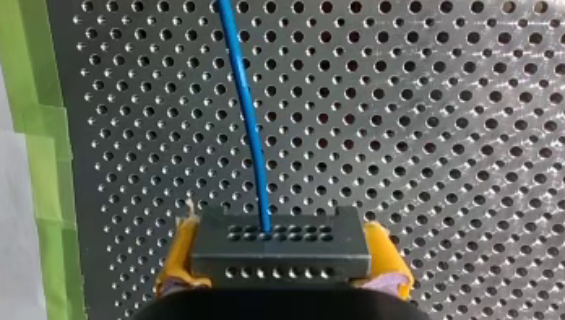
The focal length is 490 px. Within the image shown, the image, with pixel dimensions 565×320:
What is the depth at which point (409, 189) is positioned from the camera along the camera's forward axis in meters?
0.384

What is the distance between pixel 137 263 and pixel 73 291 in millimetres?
79

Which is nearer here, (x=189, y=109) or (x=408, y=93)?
(x=408, y=93)

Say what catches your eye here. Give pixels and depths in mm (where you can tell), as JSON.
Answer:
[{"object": "connector", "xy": [280, 241]}, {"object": "desk", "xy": [453, 121], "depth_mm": 362}]

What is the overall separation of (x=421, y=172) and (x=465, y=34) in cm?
10.6

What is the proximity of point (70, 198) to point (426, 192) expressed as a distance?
0.306 m

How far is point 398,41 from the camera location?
0.348 metres

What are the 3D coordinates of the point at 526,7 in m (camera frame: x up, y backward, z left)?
(0.101, -0.329, -0.161)

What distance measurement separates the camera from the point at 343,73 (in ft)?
1.184

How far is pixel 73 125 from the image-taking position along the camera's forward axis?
1.340 ft

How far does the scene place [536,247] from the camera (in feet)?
1.266

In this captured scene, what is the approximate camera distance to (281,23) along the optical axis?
35.7cm

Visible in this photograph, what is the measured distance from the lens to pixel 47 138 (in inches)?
16.39

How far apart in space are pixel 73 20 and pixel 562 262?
425 millimetres

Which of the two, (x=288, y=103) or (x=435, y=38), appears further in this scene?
(x=288, y=103)

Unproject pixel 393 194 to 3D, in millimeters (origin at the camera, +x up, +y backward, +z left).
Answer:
(-27, -393, -89)

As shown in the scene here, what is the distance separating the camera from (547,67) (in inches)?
13.37

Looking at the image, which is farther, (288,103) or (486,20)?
(288,103)
